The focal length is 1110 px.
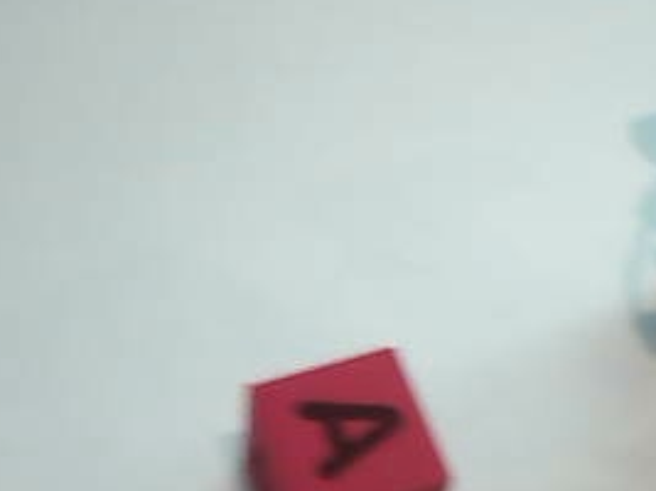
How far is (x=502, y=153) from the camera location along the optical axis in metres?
0.50

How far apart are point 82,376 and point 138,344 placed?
0.88 inches

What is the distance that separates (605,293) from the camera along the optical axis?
0.46 meters

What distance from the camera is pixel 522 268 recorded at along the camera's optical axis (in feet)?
1.52

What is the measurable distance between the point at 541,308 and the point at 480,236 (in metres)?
0.04

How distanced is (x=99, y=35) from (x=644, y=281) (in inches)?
10.52

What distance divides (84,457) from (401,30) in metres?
0.26

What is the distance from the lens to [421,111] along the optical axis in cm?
51.3

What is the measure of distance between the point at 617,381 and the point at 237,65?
0.22 meters

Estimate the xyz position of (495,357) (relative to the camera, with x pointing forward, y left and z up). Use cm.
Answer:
(43.8, -6.6, -4.4)

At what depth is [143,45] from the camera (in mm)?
520

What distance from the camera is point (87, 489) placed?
1.295ft

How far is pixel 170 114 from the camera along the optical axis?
497 millimetres

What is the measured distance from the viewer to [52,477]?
1.302 ft

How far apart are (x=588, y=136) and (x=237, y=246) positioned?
175 millimetres

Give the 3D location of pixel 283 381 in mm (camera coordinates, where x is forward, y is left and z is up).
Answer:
(366, 14, -44)

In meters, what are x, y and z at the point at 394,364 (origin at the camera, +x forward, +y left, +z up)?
(0.373, -0.022, -0.040)

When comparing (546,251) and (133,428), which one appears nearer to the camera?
(133,428)

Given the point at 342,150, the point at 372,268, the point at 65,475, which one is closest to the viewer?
the point at 65,475

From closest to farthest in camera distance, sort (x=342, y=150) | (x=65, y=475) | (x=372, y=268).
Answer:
(x=65, y=475) → (x=372, y=268) → (x=342, y=150)

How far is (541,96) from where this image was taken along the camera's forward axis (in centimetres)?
52.7

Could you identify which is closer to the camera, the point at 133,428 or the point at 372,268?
the point at 133,428
